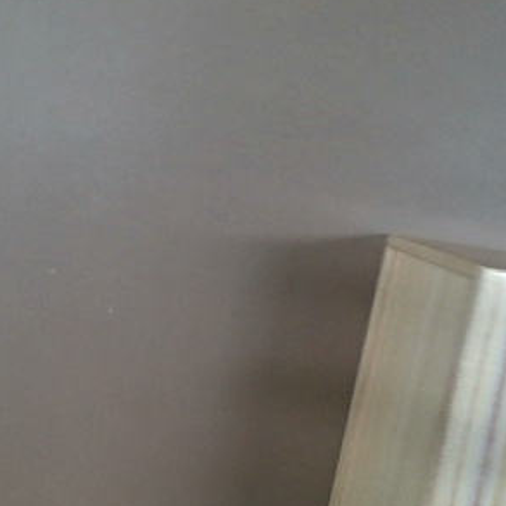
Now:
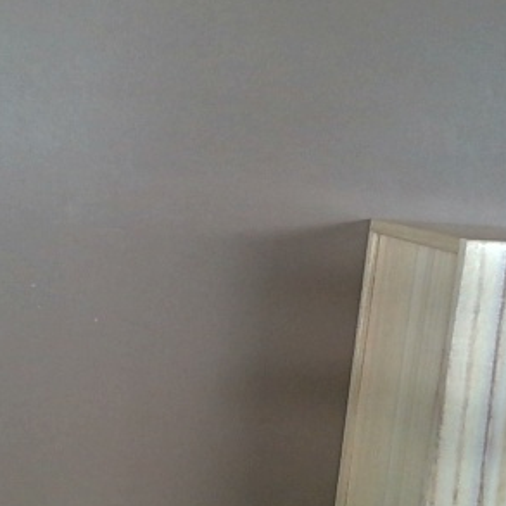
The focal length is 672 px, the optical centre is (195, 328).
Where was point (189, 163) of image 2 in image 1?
[215, 164]
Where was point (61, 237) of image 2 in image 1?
[83, 226]
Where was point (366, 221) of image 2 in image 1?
[384, 237]
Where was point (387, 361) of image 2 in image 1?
[393, 375]
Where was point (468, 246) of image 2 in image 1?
[485, 273]
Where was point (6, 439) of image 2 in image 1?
[12, 419]
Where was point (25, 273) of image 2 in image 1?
[45, 258]
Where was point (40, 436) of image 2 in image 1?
[46, 418]
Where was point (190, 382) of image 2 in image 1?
[198, 378]
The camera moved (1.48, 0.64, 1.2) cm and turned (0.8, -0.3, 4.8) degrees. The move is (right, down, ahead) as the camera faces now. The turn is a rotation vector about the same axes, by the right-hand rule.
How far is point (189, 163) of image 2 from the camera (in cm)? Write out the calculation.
Match in image 1: (215, 164)
Lens distortion: small
Corrected for the turn = (215, 164) rotated by (-0.8, 0.3, -4.8) degrees = (205, 173)
Disparity in x = 205 − 189 = 16 px
Pixels from centre = 205 − 195 = 10 px
Depth = (focal length × move right − pixels from centre × move ahead) / disparity = (672 × 1.48 − 10 × 1.2) / 16 = (994.56 − 12) / 16 = 982.56 / 16 = 61.4 cm
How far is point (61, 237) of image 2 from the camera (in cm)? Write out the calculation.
Match in image 1: (83, 226)
Lens distortion: small
Corrected for the turn = (83, 226) rotated by (-0.8, 0.3, -4.8) degrees = (79, 245)
Disparity in x = 79 − 61 = 18 px
Pixels from centre = 79 − 195 = -116 px
Depth = (focal length × move right − pixels from centre × move ahead) / disparity = (672 × 1.48 − (-116) × 1.2) / 18 = (994.56 − (-139.2)) / 18 = 1133.76 / 18 = 63.0 cm
